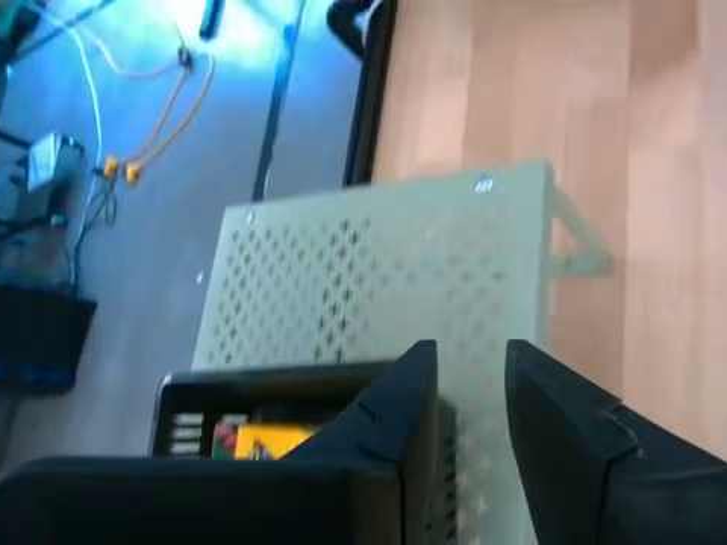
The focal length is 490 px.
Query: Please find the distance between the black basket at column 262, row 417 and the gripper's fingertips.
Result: 168 millimetres
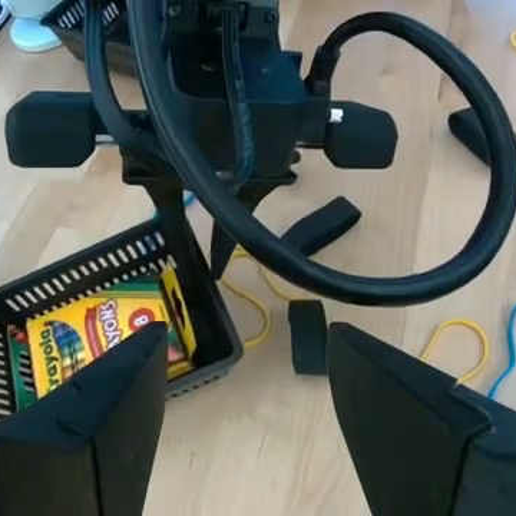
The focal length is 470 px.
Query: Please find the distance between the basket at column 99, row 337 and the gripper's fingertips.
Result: 213 millimetres
